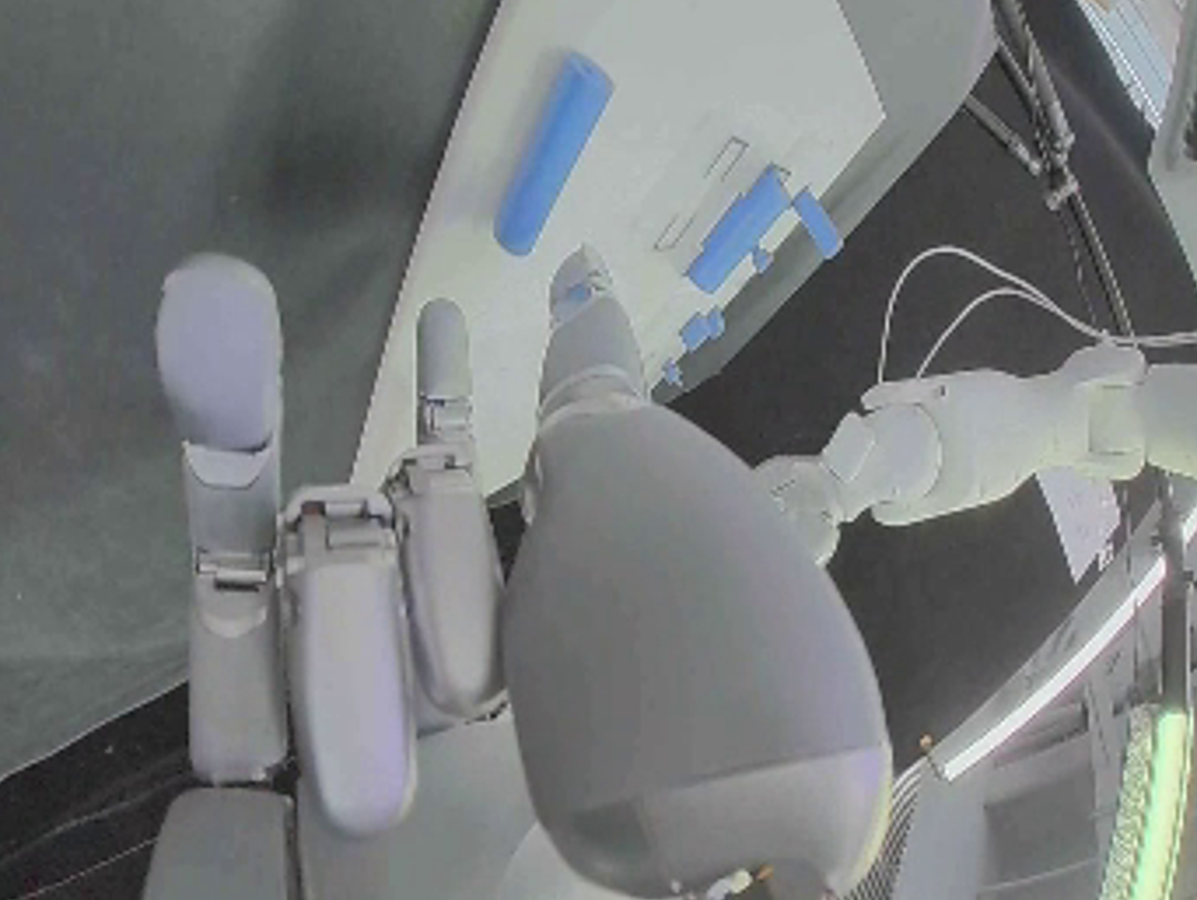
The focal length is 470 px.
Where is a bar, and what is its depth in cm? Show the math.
Location: (558, 155)
Edges: (501, 248), (593, 63)
Size in pixels = sqrt((593 - 501)**2 + (248 - 63)**2) = 207 px
True size ~ 4.9 cm
Distance = focal length * true size / size in pixels = 470 * 4.9 / 207 = 11.1 cm
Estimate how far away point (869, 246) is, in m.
0.67
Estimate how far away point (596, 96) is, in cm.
10.4
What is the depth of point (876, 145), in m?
0.35
